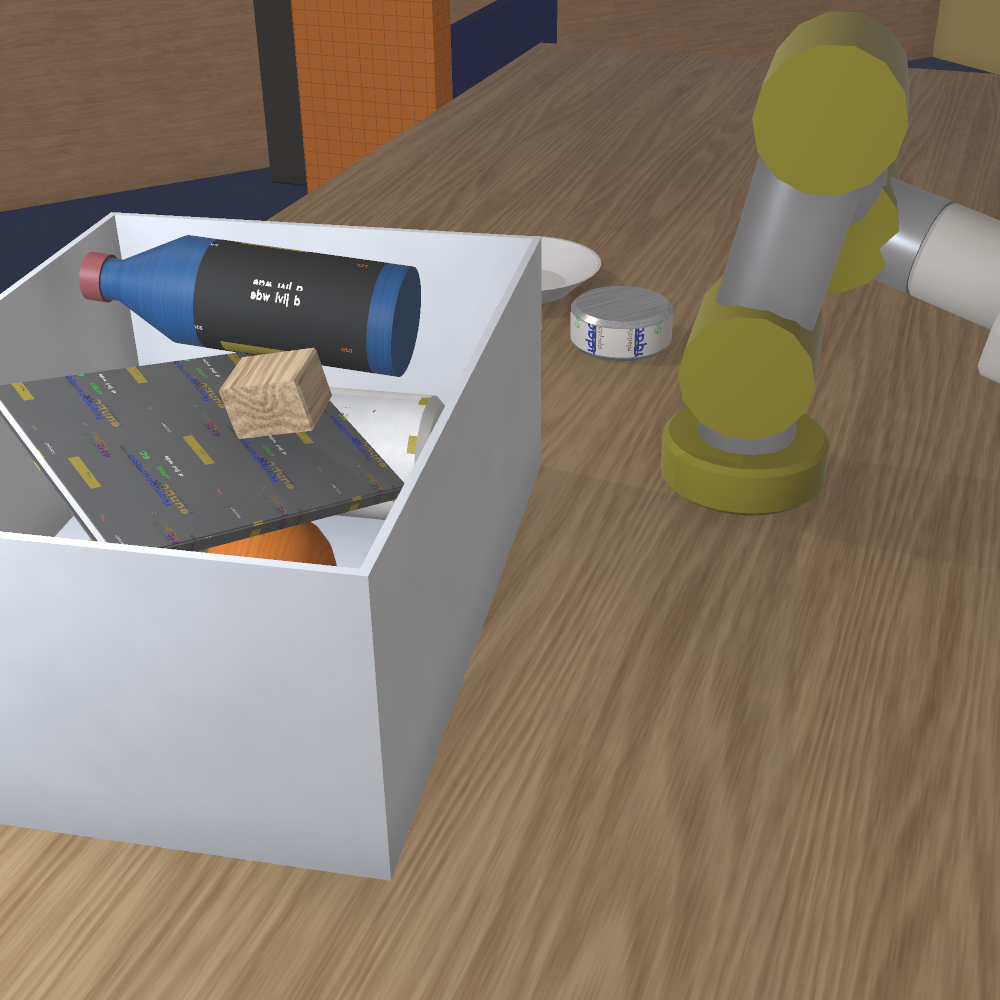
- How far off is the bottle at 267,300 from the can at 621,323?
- approximately 14.9 in
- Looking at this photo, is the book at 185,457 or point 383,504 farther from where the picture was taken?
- point 383,504
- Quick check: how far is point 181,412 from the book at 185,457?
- approximately 1.5 in
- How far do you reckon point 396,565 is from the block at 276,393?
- approximately 7.9 in
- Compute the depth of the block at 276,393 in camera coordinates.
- approximately 29.5 in
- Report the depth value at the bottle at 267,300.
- approximately 31.6 in
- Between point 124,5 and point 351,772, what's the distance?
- approximately 120.9 in
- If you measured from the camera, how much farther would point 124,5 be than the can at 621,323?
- approximately 84.9 in
